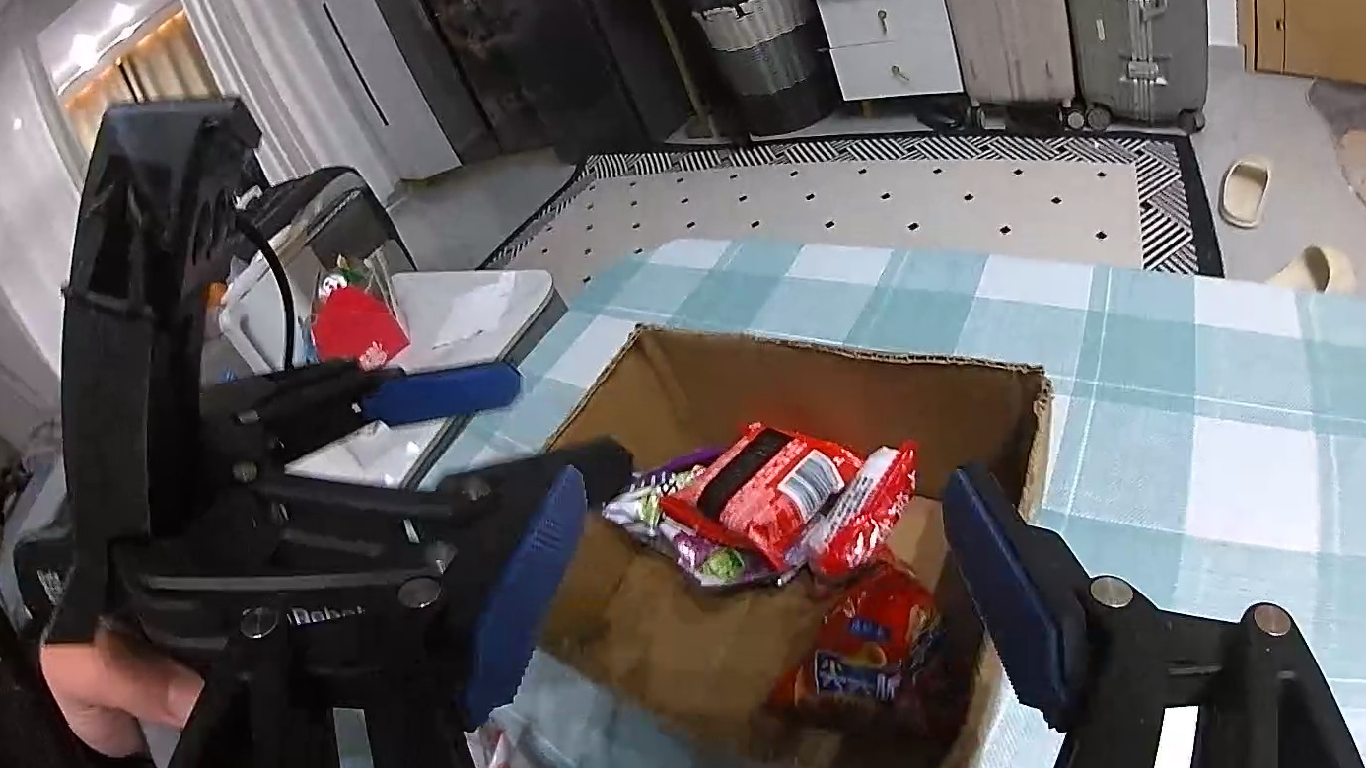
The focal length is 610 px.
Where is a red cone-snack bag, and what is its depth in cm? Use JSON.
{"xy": [771, 483], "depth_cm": 24.2}
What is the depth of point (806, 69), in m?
1.724
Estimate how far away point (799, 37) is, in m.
1.656
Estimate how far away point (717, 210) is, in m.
1.590
